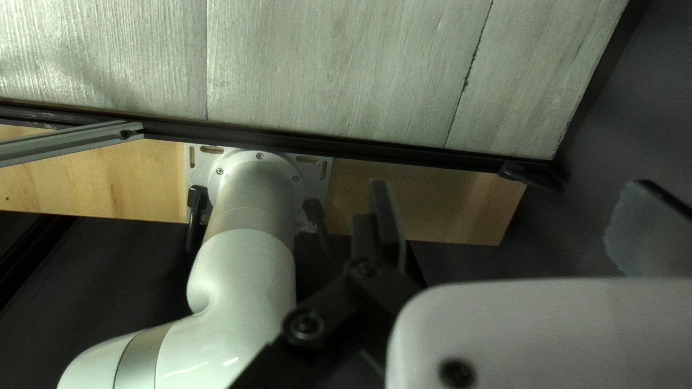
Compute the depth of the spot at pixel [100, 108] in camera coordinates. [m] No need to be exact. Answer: 0.45 metres
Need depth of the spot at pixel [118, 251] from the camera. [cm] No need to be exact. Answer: 86 centimetres
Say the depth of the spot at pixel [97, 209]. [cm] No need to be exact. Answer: 52 centimetres
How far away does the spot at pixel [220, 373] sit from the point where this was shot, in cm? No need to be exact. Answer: 27 centimetres
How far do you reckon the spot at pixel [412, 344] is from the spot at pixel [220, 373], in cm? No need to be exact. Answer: 24 centimetres
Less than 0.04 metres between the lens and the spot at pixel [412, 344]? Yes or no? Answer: No
